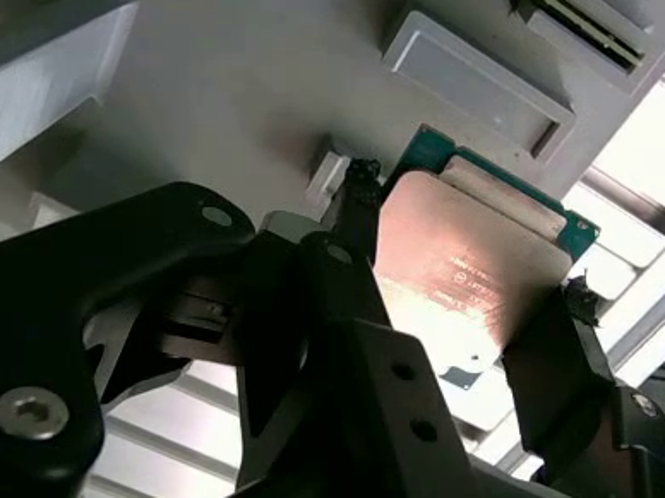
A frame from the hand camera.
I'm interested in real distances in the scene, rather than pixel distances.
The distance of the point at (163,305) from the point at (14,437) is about 41mm.
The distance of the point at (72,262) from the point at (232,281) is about 27mm.
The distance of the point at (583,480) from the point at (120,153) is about 181mm.
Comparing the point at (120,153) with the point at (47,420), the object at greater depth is the point at (120,153).
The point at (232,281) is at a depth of 110mm.
